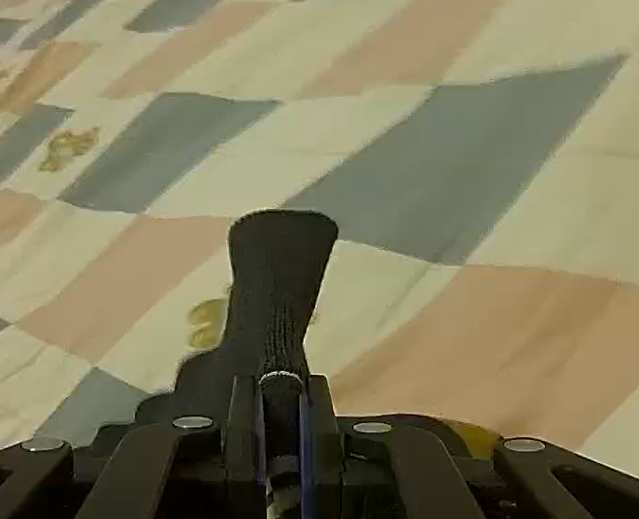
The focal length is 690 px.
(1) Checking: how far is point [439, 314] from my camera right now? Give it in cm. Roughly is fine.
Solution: Around 34 cm
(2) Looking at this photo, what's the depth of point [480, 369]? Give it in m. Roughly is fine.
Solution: Around 0.31 m
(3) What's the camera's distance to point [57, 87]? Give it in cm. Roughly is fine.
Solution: Around 76 cm
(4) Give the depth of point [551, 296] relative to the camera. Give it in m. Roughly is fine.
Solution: Around 0.31 m
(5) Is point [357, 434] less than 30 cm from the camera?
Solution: Yes
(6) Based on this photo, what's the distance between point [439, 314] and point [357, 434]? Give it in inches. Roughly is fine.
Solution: Around 9 in
